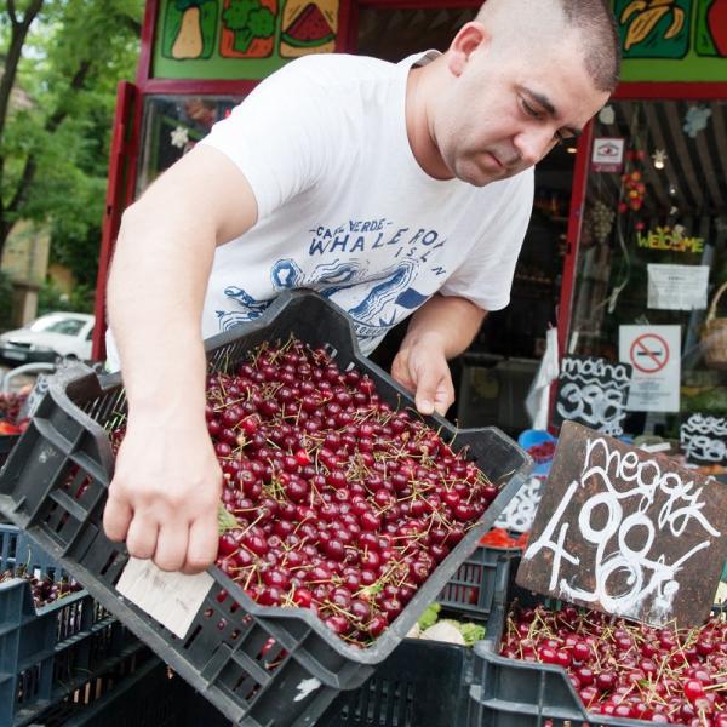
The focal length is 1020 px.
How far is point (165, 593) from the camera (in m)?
1.53
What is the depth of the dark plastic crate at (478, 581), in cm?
299.4
